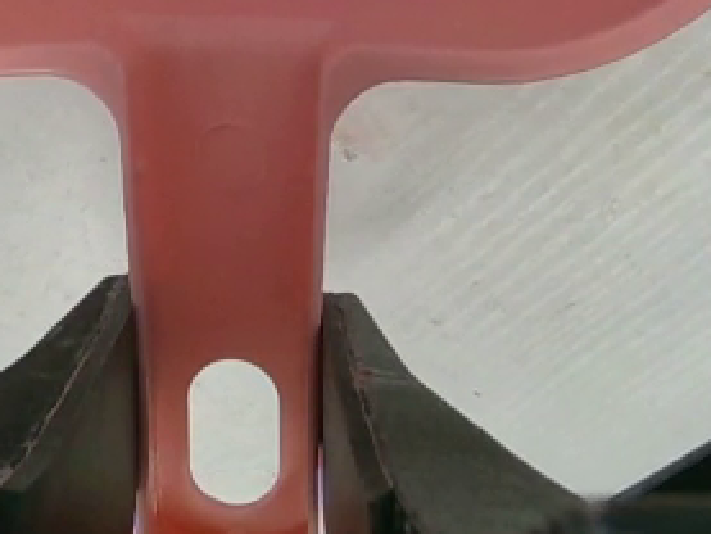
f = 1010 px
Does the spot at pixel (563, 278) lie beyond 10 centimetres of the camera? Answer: yes
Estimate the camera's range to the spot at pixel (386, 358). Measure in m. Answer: Somewhere near 0.115 metres.
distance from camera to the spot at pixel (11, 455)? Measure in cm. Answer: That's 8.4 centimetres.
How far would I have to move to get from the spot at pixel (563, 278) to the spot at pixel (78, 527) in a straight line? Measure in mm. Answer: Around 140 millimetres.
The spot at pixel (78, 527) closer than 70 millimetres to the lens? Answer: no
